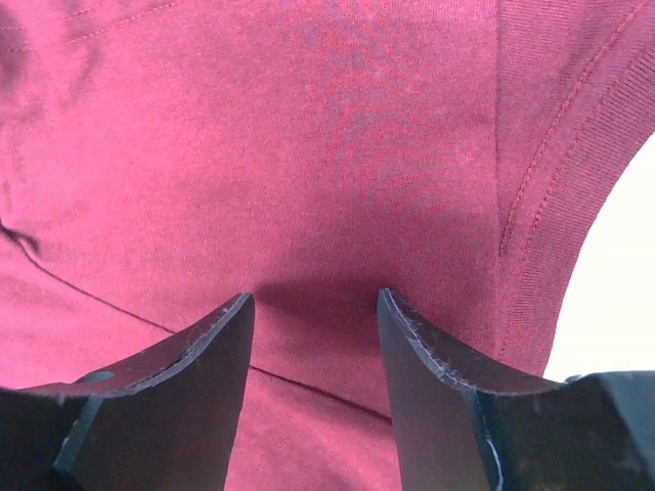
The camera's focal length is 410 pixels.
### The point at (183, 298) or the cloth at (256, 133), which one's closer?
The cloth at (256, 133).

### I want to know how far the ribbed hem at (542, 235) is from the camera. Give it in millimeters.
125 mm.

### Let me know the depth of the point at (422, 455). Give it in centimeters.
8.1 cm.

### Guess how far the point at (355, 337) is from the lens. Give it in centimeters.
15.7 cm.

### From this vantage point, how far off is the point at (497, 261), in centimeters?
13.2 cm.

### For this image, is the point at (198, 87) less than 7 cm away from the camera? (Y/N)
N.

